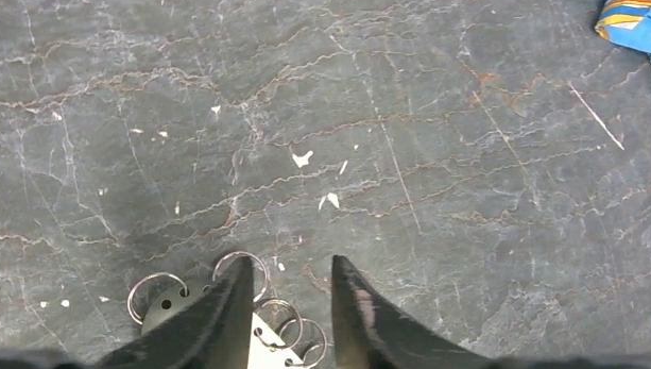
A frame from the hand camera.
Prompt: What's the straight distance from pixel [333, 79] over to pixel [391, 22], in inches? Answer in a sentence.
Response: The real-world distance between pixel [333, 79] and pixel [391, 22] is approximately 2.0 in.

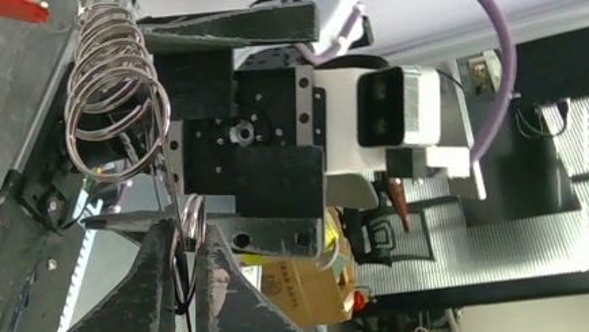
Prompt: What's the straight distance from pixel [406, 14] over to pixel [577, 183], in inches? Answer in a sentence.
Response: The real-world distance between pixel [406, 14] and pixel [577, 183] is approximately 157.4 in.

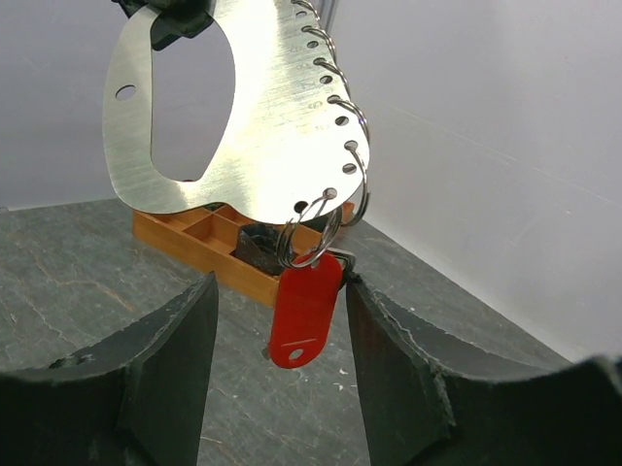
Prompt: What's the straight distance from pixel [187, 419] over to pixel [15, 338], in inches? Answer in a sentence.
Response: The real-world distance between pixel [187, 419] and pixel [15, 338] is approximately 17.9 in.

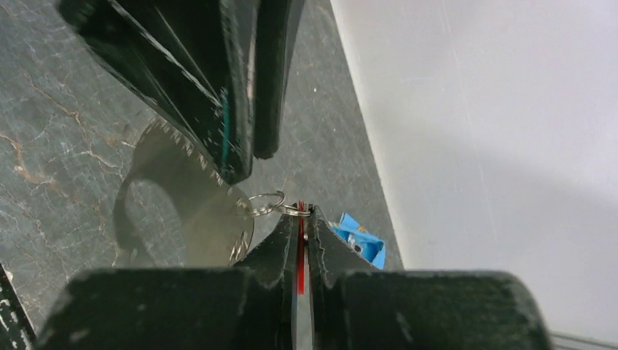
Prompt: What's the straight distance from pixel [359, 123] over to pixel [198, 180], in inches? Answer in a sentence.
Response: The real-world distance between pixel [359, 123] and pixel [198, 180] is approximately 17.8 in.

